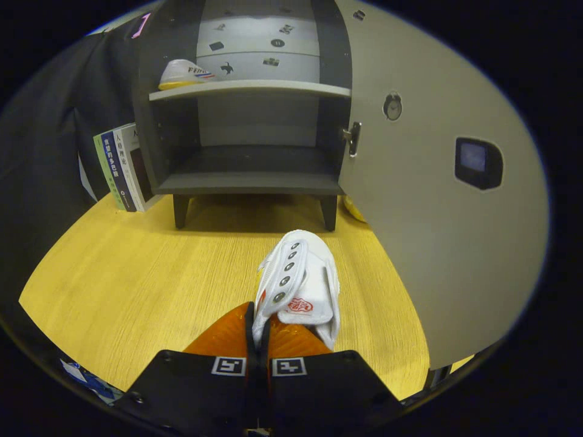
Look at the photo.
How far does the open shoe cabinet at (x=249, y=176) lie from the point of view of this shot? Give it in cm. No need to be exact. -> Somewhere near 34 centimeters.
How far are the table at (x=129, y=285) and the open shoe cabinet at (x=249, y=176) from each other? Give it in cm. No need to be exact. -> Roughly 31 centimeters in a straight line.
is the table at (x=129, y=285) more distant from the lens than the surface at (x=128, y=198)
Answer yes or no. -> no
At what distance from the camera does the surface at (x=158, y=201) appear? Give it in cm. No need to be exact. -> 46 centimeters.
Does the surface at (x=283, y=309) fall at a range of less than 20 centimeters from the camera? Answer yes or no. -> yes
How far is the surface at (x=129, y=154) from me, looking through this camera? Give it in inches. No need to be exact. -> Close to 12 inches.
